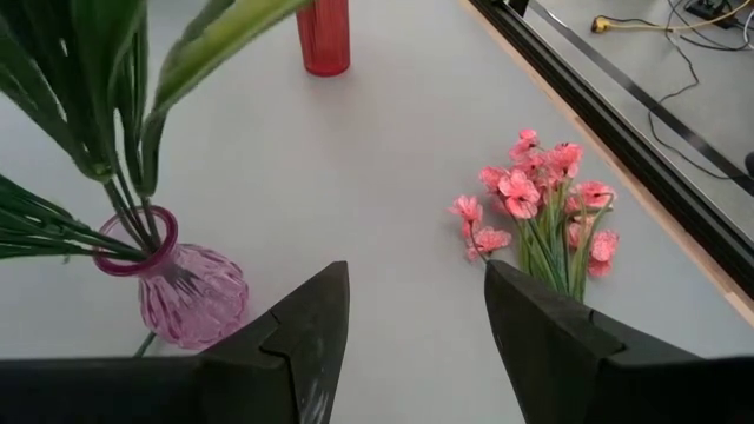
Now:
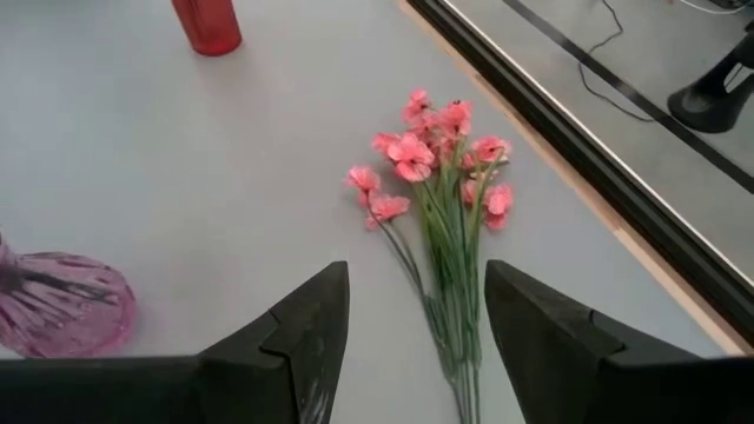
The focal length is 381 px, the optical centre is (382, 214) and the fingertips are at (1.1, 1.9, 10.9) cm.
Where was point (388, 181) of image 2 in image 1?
[490, 215]
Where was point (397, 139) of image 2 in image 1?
[507, 175]
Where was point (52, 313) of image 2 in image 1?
[189, 300]
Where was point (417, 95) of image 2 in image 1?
[527, 134]
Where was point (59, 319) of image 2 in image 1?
[193, 306]
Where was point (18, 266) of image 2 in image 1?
[176, 255]
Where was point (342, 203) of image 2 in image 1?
[441, 231]
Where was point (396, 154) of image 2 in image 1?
[506, 190]
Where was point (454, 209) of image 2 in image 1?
[558, 249]
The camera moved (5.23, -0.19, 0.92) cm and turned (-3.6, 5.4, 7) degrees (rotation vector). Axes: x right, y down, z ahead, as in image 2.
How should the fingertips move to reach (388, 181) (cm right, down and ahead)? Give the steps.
Same point in image 1: (490, 215)
Lens distortion: small
With the camera's turn undone = (490, 215) rotated by (3.6, -5.4, -7) degrees = (450, 181)
Disparity in x = 450 - 388 = 62 px
Pixels from centre = 450 - 382 = 68 px
Depth = (focal length × move right - pixels from centre × move ahead) / disparity = (381 × 5.23 - 68 × 0.92) / 62 = (1992.63 - 62.56) / 62 = 1930.07 / 62 = 31.1 cm
Right of the camera = (x - centre x) × depth / focal length = (388 - 382) × 31.1 / 381 = 0.5 cm
Down from the camera = (y - centre y) × depth / focal length = (181 - 214) × 31.1 / 381 = -2.7 cm
Offset = (right, down, depth) - fingertips = (0.5, -2.7, 31.1) - (1.1, 1.9, 10.9) = (-0.6, -4.6, 20.2) cm
Is that point where the fingertips would close? no
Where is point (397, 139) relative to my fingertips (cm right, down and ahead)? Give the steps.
Same point in image 1: (507, 175)
Lens distortion: small
With the camera's turn undone = (507, 175) rotated by (3.6, -5.4, -7) degrees = (462, 139)
Disparity in x = 462 - 397 = 65 px
Pixels from centre = 462 - 382 = 80 px
Depth = (focal length × move right - pixels from centre × move ahead) / disparity = (381 × 5.23 - 80 × 0.92) / 65 = (1992.63 - 73.6) / 65 = 1919.03 / 65 = 29.5 cm
Right of the camera = (x - centre x) × depth / focal length = (397 - 382) × 29.5 / 381 = 1.2 cm
Down from the camera = (y - centre y) × depth / focal length = (139 - 214) × 29.5 / 381 = -5.8 cm
Offset = (right, down, depth) - fingertips = (1.2, -5.8, 29.5) - (1.1, 1.9, 10.9) = (0.1, -7.7, 18.6) cm
Is that point where the fingertips would close? no
